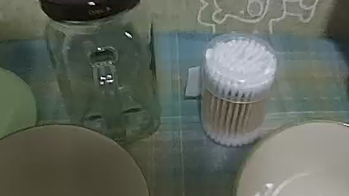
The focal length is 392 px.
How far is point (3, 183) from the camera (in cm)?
23.8
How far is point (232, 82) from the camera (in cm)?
26.6
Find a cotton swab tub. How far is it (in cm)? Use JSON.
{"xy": [236, 89], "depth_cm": 26.6}
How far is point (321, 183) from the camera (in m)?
0.238
